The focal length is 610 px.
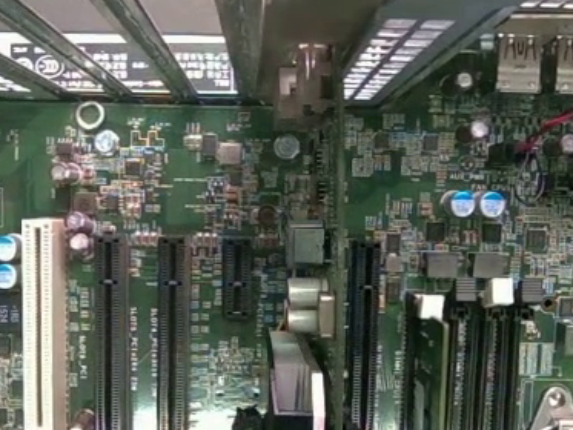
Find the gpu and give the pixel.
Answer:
[297,410]

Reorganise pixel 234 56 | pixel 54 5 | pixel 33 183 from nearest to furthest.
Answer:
pixel 54 5 → pixel 234 56 → pixel 33 183

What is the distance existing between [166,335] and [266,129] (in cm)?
7.5

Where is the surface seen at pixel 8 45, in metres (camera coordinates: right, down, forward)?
(-0.061, -0.037, 0.132)

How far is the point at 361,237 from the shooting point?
0.657 feet

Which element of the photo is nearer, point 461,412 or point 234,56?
point 234,56

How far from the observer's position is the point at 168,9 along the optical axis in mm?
108

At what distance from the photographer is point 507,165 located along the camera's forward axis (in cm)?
19.9

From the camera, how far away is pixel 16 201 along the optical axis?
0.20 metres

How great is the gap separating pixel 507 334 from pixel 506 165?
2.18 inches

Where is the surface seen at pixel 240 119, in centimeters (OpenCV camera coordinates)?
(-1.5, -3.1, 19.8)

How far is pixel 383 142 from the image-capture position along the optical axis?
7.88 inches

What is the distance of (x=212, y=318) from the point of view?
0.652 ft

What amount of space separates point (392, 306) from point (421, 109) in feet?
0.21

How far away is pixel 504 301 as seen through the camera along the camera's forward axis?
0.18 metres

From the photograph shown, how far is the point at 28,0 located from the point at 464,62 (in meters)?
0.13

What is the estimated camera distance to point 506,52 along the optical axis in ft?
0.60

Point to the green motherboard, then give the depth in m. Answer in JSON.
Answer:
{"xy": [237, 178], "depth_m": 0.198}

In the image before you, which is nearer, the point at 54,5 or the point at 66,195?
the point at 54,5
